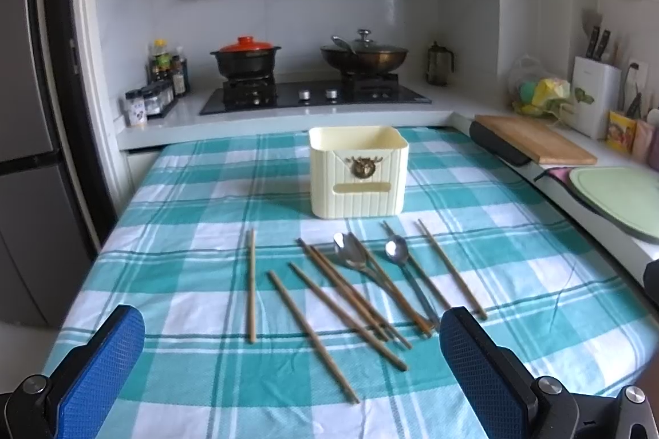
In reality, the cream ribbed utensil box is 0.16 m wide.
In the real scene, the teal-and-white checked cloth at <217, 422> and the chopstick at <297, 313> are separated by 0.17 m, point to point.
